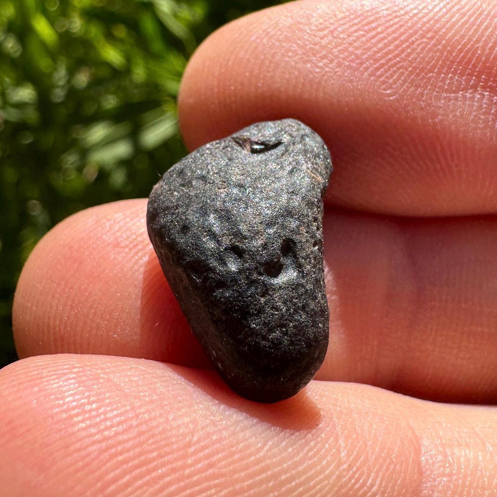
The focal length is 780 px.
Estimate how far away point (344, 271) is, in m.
0.075
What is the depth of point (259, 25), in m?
0.076
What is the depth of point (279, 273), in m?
0.063
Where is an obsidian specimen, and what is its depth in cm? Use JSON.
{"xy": [250, 254], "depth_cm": 6.3}
